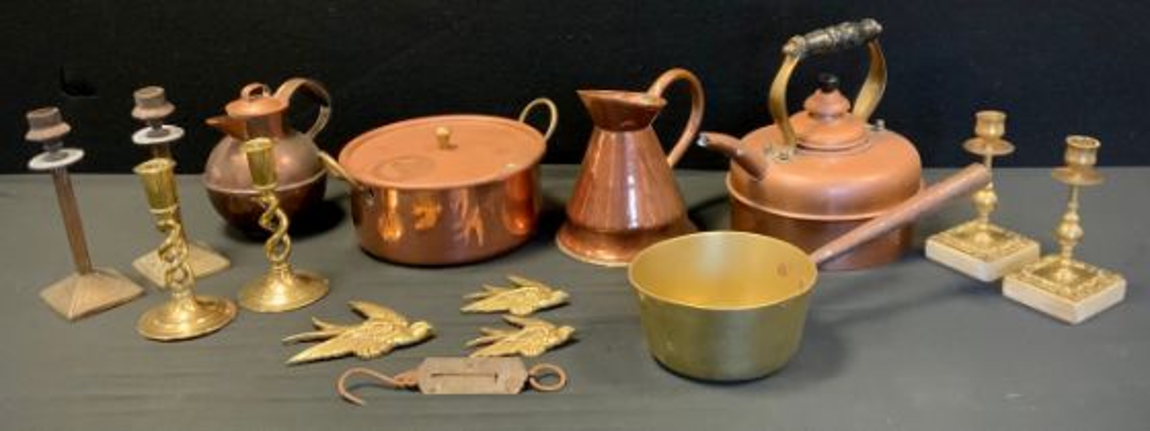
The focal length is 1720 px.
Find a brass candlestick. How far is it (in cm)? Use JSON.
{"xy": [87, 276], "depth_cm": 197.1}
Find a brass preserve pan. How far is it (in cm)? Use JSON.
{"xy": [748, 292], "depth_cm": 187.6}
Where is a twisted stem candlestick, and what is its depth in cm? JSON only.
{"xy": [175, 267], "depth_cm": 186.7}
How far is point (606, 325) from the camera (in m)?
1.873
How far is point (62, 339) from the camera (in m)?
1.878
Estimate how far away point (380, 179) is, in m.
1.974
